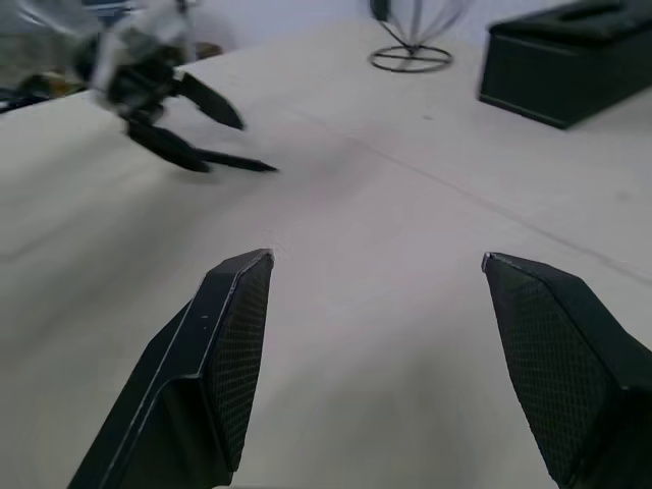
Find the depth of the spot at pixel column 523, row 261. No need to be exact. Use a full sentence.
Relative to the camera, the spot at pixel column 523, row 261 sits at a depth of 0.09 m.
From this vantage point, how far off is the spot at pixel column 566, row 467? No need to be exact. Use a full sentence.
The spot at pixel column 566, row 467 has a depth from the camera of 0.07 m.
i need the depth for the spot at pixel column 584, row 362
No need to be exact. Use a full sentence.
The camera sees the spot at pixel column 584, row 362 at a depth of 0.06 m.
